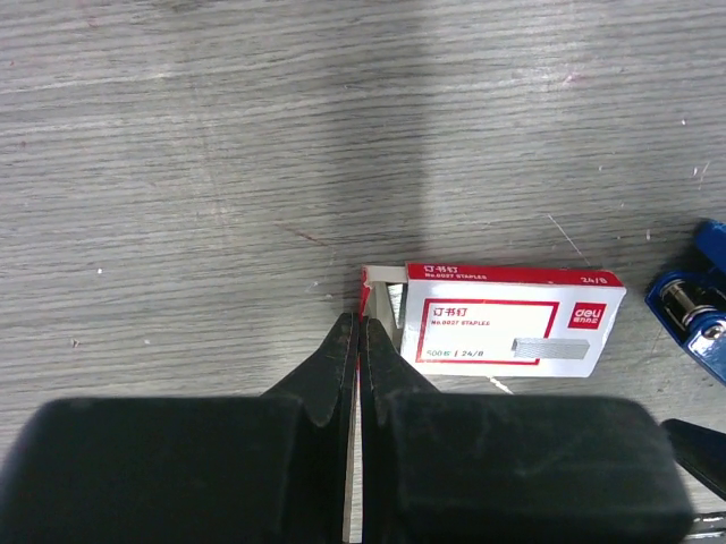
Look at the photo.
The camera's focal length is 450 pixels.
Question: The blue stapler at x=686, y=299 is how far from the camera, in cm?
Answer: 13.6

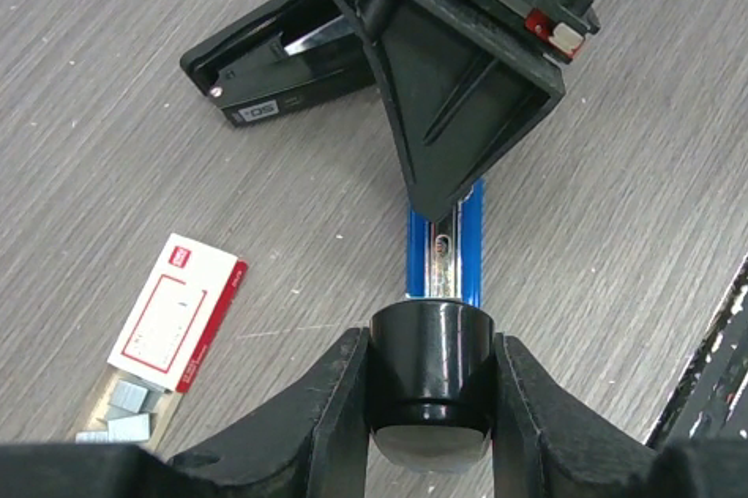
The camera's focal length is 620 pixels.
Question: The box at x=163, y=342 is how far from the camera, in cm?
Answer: 28.8

